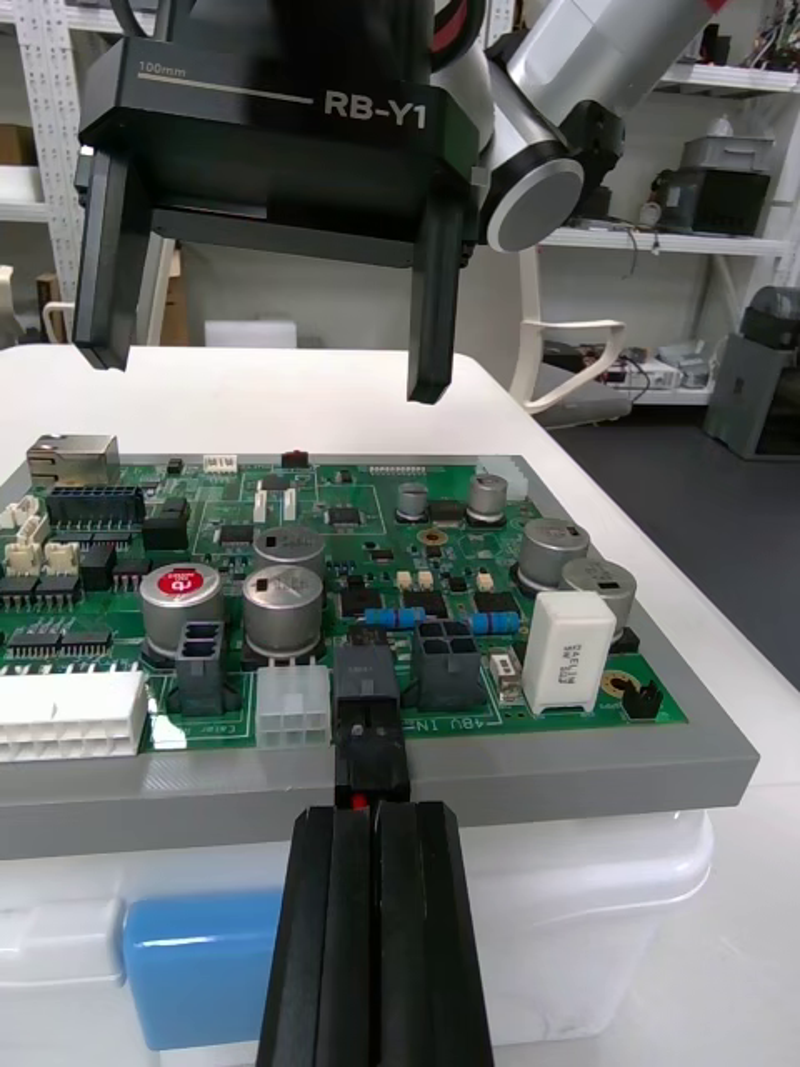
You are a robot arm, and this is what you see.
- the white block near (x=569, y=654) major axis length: 1.0 inches
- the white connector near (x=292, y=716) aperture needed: 0.6 inches
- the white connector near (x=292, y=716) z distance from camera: 4.9 inches
